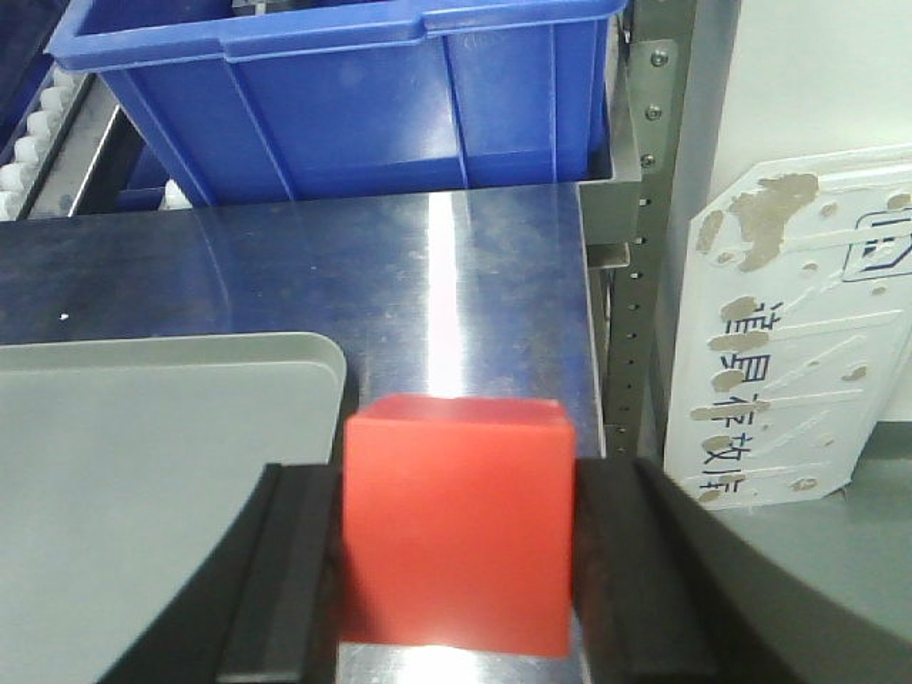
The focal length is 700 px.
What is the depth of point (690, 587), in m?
0.086
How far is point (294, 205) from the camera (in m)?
0.524
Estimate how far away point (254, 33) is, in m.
0.412
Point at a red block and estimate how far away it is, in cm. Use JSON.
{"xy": [458, 490], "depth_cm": 10.1}
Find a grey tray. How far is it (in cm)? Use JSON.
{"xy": [137, 442], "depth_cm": 39.3}
